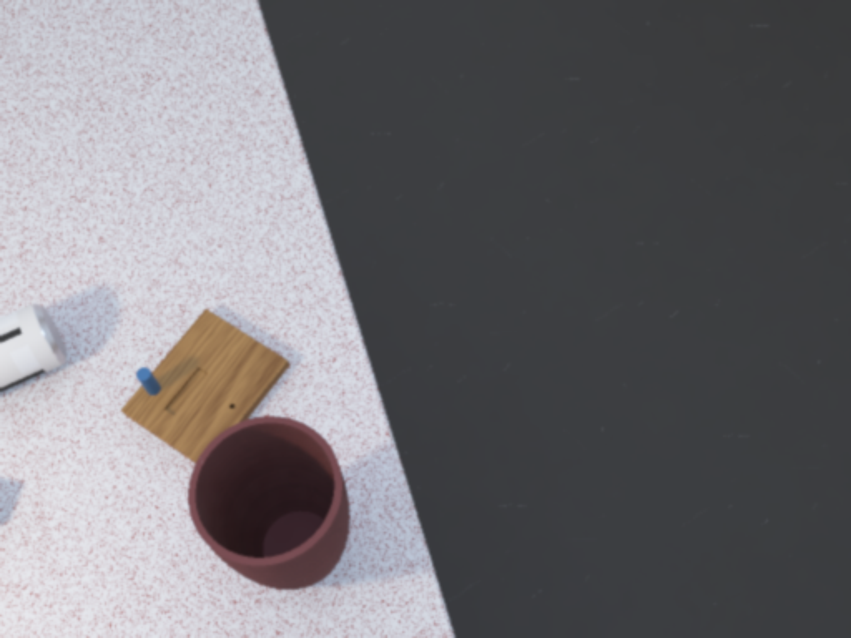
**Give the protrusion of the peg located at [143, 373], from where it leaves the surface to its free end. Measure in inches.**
1 inch.

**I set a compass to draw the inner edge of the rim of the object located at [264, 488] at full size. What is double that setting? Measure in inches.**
3 inches.

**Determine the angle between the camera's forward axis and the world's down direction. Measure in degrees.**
26 degrees.

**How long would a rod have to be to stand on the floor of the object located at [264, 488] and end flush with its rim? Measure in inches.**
5 inches.

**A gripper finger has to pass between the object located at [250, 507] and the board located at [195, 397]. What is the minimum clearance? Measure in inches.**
2 inches.

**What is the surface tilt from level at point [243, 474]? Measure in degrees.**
84 degrees.

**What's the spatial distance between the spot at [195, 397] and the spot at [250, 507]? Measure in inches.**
5 inches.

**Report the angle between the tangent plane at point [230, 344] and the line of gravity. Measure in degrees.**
90 degrees.

